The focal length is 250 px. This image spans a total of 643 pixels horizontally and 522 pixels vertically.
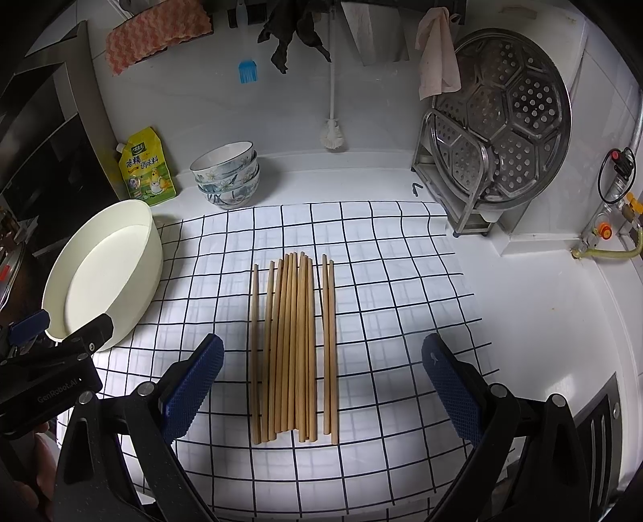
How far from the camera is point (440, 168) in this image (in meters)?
0.390

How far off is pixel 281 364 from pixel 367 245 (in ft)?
0.695

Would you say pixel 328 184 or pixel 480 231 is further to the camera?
pixel 328 184

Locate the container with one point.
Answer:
(105, 273)

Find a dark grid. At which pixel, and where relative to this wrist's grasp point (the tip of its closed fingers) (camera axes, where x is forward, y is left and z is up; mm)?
(385, 304), offset (178, -78, -3)

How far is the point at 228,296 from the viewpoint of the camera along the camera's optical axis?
315 millimetres

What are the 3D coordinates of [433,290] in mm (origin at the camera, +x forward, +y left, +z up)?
(315, -151, -23)

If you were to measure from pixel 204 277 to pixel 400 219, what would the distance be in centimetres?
31.1

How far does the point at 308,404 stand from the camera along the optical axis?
0.236 m

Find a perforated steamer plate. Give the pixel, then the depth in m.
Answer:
[506,124], 0.225 m

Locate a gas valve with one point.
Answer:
(603, 231)

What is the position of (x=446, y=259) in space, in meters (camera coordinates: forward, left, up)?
(0.346, -0.189, 0.021)

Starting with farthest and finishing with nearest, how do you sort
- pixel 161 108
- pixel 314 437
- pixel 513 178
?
pixel 161 108 → pixel 513 178 → pixel 314 437

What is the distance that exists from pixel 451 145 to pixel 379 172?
0.573 ft

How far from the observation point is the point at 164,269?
1.130 feet

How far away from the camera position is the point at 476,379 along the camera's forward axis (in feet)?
0.228

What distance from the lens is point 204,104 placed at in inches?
13.61

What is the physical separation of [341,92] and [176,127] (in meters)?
0.333

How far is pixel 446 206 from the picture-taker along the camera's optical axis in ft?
1.301

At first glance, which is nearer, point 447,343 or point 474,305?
point 447,343

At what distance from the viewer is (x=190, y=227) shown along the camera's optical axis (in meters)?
0.381
